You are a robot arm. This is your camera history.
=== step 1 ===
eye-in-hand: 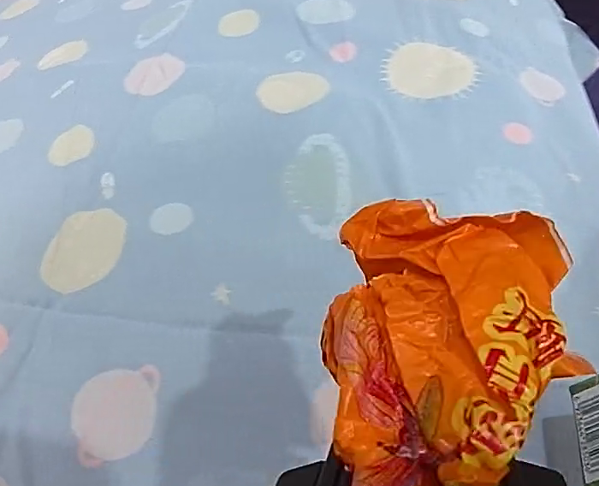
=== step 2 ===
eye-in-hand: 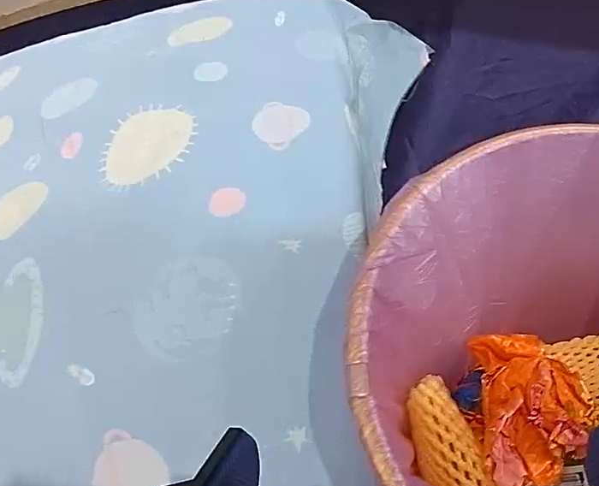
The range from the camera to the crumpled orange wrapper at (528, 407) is 191 mm.
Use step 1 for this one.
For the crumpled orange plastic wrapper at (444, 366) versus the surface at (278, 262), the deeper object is the surface at (278, 262).
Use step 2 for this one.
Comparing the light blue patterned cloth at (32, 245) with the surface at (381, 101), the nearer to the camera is the light blue patterned cloth at (32, 245).
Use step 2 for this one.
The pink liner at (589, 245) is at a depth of 266 mm.
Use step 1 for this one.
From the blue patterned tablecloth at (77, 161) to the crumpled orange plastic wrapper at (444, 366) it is 290 mm.
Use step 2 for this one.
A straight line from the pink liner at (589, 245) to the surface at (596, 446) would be 205 mm long.
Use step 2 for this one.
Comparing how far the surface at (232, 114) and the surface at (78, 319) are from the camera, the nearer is the surface at (78, 319).
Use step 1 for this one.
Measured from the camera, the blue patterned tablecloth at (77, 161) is 312 mm away.
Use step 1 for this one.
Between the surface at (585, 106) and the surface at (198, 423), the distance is 322 mm.
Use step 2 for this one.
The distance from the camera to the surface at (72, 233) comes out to 276 mm.
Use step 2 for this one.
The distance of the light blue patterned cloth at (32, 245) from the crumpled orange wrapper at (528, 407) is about 270 mm.
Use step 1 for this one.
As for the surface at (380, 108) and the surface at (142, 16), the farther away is the surface at (142, 16).
